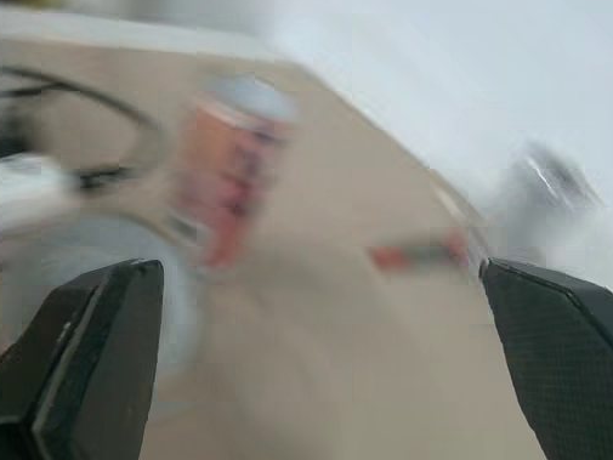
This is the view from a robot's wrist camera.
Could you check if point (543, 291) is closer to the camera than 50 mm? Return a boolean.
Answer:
false
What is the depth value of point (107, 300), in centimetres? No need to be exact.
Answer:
7 cm or so.
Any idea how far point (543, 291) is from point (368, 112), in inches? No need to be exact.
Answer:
Just about 30 in.
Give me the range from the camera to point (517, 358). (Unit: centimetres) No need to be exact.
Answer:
Close to 9 cm.
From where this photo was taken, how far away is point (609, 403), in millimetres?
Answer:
Estimated at 68 mm.
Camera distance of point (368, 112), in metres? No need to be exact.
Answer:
Point (368, 112) sits about 0.81 m away.
